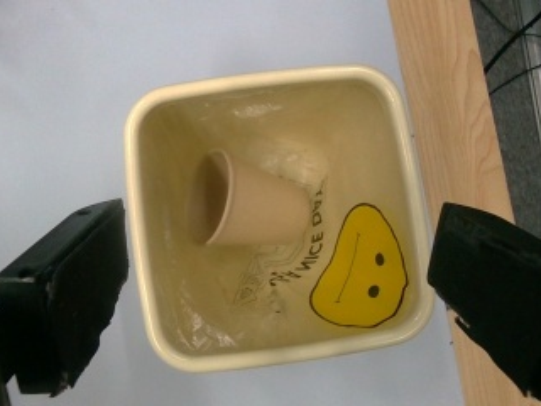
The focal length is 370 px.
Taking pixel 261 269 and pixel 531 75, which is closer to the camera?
pixel 261 269

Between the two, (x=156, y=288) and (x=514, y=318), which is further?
(x=156, y=288)

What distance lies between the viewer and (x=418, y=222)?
213 millimetres

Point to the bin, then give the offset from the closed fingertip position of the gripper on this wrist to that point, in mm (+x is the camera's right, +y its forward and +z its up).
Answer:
(136, 161), offset (-73, 81, 29)

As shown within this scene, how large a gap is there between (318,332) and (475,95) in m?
0.330

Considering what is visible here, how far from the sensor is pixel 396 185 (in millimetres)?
223

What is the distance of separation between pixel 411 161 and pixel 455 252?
13.8cm

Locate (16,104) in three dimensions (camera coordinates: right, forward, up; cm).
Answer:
(-24.0, 32.7, 9.4)

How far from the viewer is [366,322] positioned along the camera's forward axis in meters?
0.218

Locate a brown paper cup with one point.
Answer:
(247, 210)

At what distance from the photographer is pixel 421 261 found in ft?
0.693

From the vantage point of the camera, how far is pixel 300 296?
0.255 m

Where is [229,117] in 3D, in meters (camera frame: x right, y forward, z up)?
(-0.029, 0.254, 0.059)

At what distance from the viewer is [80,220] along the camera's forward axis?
74 mm

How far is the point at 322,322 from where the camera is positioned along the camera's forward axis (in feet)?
0.727

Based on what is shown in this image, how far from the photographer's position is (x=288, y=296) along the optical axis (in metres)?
0.257

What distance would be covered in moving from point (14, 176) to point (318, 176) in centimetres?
28.0

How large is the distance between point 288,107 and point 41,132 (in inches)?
9.46

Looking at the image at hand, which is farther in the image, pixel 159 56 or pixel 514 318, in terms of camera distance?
pixel 159 56
